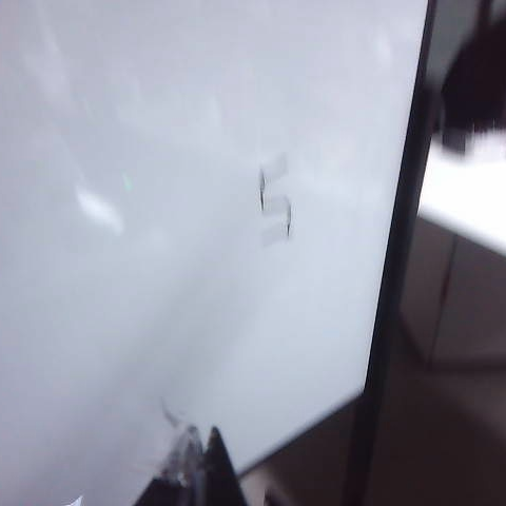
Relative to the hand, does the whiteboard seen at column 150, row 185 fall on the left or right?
left

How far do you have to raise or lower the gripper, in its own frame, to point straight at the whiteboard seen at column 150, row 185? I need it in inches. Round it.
3 down

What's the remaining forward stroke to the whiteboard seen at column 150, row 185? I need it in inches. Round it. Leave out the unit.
13

